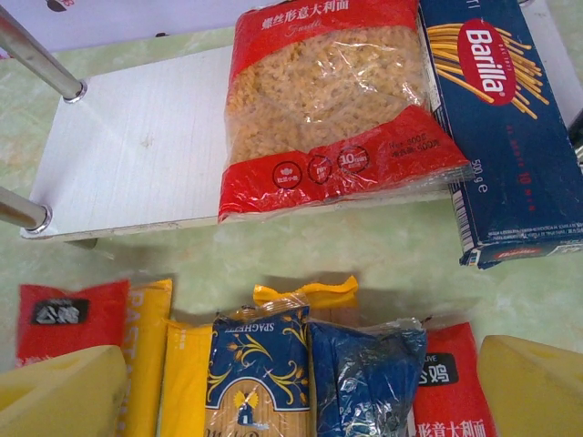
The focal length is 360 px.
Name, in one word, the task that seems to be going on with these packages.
Sorting
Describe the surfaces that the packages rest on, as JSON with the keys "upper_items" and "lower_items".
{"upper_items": "white raised shelf", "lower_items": "pale green surface"}
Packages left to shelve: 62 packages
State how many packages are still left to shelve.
62 packages left
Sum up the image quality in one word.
Grainy
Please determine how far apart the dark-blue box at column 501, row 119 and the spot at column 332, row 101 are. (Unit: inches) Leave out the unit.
4.6
